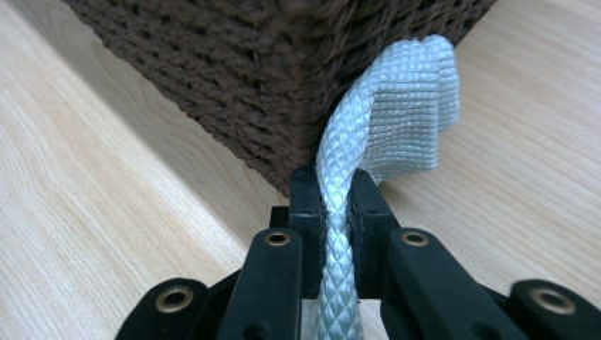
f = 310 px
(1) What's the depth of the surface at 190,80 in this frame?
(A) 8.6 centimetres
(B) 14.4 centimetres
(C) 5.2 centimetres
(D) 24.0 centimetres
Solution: (B) 14.4 centimetres
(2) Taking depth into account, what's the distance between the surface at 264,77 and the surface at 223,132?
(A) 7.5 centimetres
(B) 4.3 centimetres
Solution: (A) 7.5 centimetres
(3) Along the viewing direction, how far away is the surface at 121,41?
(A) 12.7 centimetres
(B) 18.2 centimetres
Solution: (B) 18.2 centimetres
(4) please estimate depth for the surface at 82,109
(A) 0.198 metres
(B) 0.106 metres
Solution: (A) 0.198 metres
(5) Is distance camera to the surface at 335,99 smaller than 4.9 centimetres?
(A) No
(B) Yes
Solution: (A) No
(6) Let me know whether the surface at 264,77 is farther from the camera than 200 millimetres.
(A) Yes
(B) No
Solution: (B) No
